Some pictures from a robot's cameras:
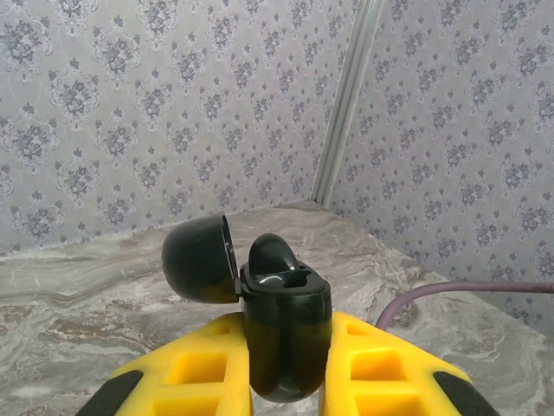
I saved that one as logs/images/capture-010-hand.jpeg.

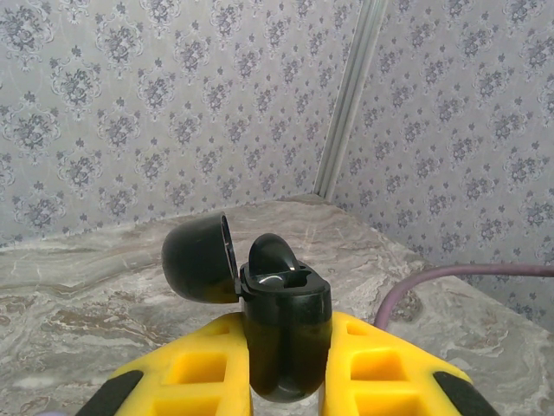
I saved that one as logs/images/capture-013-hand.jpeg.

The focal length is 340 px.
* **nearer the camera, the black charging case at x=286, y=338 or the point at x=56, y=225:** black charging case at x=286, y=338
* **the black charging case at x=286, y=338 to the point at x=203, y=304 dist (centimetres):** 42.3
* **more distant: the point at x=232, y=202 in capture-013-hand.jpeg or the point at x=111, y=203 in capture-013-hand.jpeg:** point at x=232, y=202 in capture-013-hand.jpeg
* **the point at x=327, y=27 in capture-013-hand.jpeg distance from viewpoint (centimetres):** 74.0
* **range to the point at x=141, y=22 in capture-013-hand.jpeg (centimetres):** 50.1
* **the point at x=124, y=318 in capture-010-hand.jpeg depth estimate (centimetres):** 43.3
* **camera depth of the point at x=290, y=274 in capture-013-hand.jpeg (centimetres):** 9.0
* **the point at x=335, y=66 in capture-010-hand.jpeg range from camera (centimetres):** 81.8
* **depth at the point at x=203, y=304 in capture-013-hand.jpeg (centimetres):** 46.7
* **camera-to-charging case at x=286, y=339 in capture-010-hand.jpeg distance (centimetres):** 7.0
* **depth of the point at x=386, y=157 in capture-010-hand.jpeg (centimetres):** 82.5
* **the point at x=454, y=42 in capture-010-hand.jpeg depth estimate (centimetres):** 67.9
